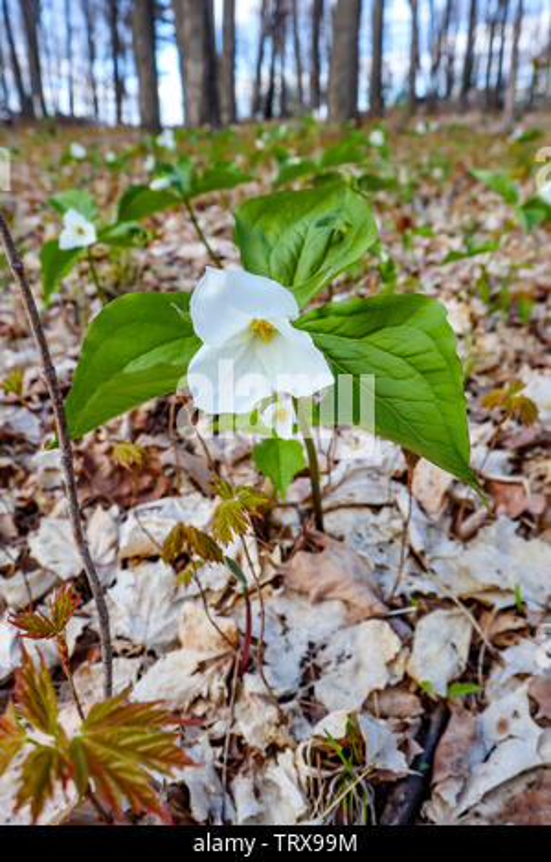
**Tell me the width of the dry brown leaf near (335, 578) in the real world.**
Best guess: 4.2 centimeters.

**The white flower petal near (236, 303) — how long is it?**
That's around 4.7 centimeters.

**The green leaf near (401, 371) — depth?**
38.9 centimeters.

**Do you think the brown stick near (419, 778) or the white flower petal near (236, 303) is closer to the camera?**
Going with the white flower petal.

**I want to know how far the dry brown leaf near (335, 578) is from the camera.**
Estimated at 51.7 centimeters.

